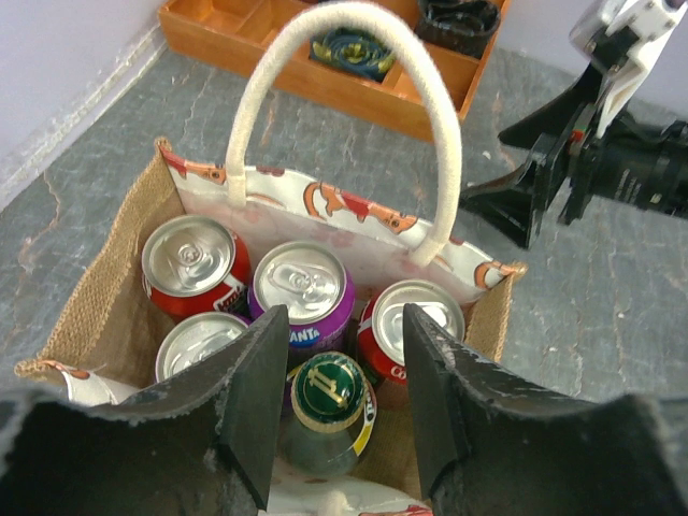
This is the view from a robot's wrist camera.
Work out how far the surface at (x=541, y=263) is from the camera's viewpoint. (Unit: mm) roughly 396 millimeters
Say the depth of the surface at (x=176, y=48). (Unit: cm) roughly 47.7 centimeters
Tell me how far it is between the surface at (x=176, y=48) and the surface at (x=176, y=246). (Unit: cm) roughly 34.1 centimeters
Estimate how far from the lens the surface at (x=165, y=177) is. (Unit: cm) roughly 23.8 centimeters
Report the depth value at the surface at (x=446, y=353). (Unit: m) roughly 0.098 meters
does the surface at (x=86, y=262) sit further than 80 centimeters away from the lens no
